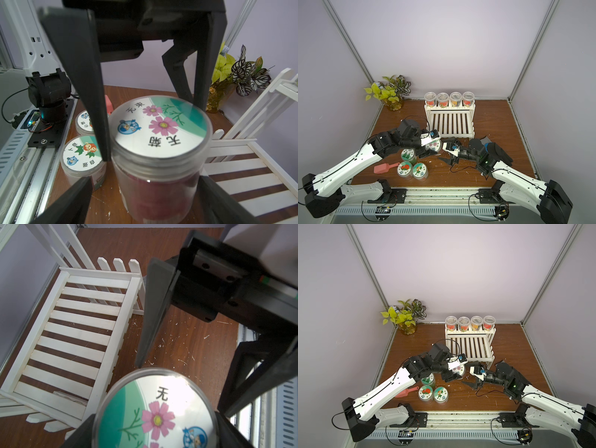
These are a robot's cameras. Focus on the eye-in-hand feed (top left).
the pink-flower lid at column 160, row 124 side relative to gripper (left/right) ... right
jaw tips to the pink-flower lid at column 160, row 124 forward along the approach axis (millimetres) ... 23
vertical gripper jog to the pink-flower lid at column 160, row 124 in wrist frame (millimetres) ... 36 up
